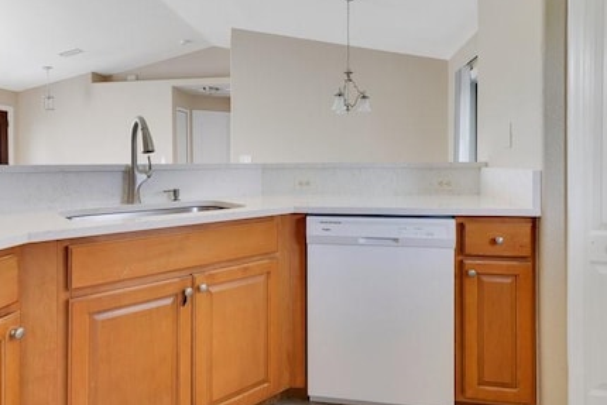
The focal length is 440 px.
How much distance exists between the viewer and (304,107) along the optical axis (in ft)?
16.8

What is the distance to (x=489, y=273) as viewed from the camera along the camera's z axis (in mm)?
1804

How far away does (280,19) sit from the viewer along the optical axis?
442cm

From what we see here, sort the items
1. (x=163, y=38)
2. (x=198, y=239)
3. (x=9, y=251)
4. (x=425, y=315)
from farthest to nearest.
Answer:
(x=163, y=38), (x=425, y=315), (x=198, y=239), (x=9, y=251)

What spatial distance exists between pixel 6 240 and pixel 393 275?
4.42 feet

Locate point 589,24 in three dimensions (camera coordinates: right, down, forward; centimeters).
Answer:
(104, -65, 161)

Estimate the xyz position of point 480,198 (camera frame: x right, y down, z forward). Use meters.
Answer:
(0.88, -0.03, 2.24)

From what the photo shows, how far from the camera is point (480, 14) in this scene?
7.77 ft

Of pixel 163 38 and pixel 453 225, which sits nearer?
pixel 453 225

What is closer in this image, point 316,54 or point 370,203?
point 370,203

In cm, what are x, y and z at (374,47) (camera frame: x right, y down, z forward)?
(79, -175, 486)

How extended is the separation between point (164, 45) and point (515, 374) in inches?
241

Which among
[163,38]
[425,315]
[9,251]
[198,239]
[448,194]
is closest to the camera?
[9,251]

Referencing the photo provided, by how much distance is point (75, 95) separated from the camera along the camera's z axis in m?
6.95

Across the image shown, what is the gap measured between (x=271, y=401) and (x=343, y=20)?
11.1ft

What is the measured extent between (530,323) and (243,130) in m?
3.98

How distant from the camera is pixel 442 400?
6.04 feet

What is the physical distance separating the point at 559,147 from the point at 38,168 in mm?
2002

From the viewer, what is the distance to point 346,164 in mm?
2466

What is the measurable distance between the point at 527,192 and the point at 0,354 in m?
1.81

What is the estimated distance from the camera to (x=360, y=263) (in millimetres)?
1840

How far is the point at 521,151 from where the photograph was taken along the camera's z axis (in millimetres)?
1897

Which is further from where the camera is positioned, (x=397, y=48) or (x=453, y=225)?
(x=397, y=48)
